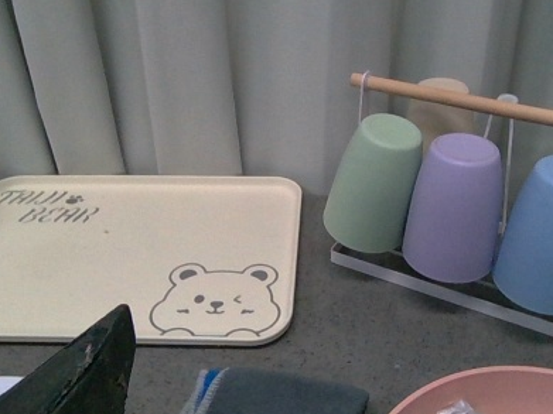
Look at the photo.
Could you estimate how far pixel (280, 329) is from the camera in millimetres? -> 484
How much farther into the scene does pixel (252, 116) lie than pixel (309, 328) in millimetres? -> 170
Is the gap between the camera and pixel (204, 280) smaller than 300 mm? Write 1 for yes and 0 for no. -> 0
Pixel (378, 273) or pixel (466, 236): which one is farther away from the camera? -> pixel (378, 273)
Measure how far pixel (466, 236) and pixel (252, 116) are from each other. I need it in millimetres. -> 320
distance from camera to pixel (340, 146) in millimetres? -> 645
